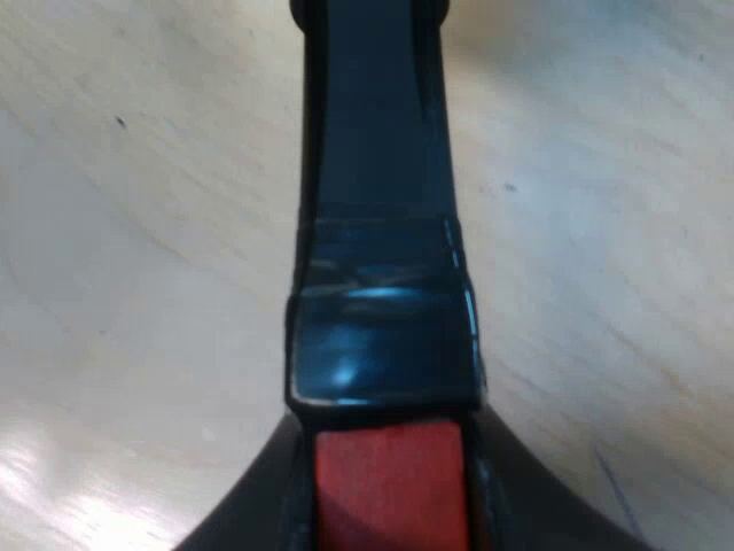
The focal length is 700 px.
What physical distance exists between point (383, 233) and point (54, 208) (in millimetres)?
164

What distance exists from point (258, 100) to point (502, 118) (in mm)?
79

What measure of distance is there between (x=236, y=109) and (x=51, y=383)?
0.101 metres

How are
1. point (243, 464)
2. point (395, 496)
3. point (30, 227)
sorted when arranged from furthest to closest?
point (30, 227) > point (243, 464) > point (395, 496)

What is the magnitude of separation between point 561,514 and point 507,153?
0.158 meters

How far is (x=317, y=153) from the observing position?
0.317ft

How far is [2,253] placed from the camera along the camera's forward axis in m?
0.218

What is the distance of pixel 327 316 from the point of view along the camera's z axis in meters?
0.091

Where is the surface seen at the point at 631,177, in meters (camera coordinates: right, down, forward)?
(0.076, -0.033, 0.211)

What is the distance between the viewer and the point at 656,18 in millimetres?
227

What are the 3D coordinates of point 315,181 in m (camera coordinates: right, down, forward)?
(-0.008, -0.015, 0.096)

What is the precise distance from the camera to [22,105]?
0.767 ft

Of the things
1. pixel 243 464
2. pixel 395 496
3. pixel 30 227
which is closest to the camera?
pixel 395 496

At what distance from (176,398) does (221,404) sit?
0.044 feet

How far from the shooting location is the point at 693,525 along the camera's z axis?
0.593 feet

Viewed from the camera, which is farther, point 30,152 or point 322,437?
point 30,152

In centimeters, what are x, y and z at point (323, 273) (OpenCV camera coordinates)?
(-0.7, -0.2, 9.2)

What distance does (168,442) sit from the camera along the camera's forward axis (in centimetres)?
19.6

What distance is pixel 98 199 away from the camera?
0.221 m

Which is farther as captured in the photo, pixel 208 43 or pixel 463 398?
pixel 208 43

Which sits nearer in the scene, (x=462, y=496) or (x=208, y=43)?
(x=462, y=496)

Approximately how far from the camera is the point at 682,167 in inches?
8.31
